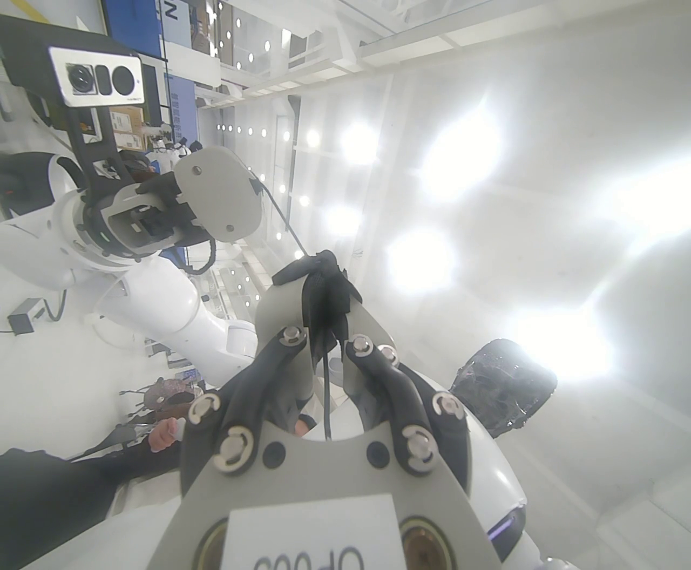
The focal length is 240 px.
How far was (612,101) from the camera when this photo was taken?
9.070 feet

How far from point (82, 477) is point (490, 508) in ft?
3.233

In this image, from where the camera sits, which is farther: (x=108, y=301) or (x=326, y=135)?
(x=326, y=135)

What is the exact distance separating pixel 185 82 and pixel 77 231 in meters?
6.576

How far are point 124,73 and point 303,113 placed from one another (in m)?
6.877

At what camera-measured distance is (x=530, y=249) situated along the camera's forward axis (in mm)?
3493

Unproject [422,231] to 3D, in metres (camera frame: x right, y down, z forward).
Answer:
(1.687, -0.957, 4.473)

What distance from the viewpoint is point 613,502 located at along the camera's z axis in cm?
295.9

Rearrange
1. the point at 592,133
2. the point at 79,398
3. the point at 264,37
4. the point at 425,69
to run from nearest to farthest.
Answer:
the point at 79,398 < the point at 592,133 < the point at 425,69 < the point at 264,37

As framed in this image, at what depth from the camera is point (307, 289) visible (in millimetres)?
116

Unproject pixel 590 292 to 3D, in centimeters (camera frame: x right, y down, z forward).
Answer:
(346.6, 12.9, 323.2)

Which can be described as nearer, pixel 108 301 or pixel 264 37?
pixel 108 301

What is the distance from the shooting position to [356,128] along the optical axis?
4914mm

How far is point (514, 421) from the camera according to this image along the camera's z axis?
0.490m

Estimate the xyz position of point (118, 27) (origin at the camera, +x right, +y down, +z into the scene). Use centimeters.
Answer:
(-328.5, -392.1, 368.9)

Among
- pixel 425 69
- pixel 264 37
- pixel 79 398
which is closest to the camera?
pixel 79 398

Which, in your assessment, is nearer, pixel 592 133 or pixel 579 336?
pixel 592 133

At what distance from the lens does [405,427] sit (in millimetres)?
65

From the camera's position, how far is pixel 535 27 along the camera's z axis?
321.7 cm

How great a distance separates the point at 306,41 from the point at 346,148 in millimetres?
2044

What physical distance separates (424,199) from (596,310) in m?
2.901

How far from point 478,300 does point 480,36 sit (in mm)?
4006

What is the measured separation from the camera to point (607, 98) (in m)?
2.790
